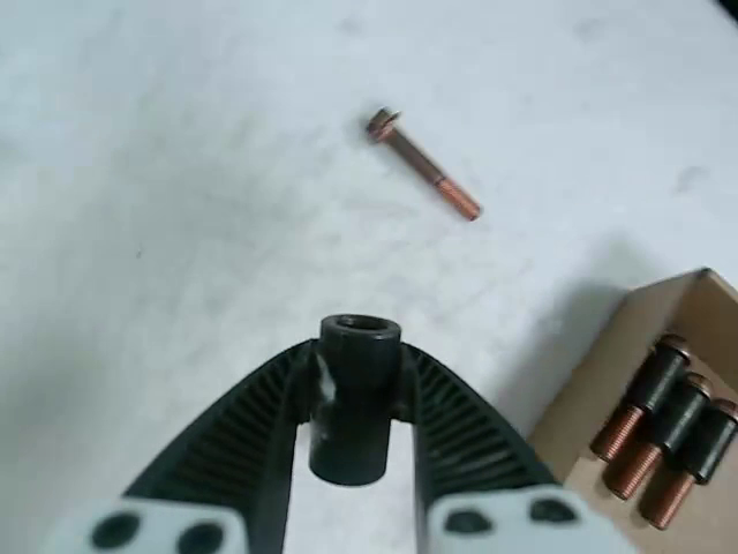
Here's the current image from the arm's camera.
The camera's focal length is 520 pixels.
lens-to-copper bolt at (423, 164) distance = 10 inches
the surface at (255, 217) distance from viewpoint = 9 inches
Euclidean the black sleeve at (354, 394)–the copper bolt at (423, 164) = 6 inches
measured distance the surface at (255, 217) to the surface at (510, 366) = 5 inches
proximity winner the surface at (112, 75) vs the black sleeve at (354, 394) = the black sleeve at (354, 394)
depth reading for the surface at (467, 495) = 3 inches
camera depth of the surface at (562, 366) = 10 inches
the surface at (608, 212) depth value = 11 inches
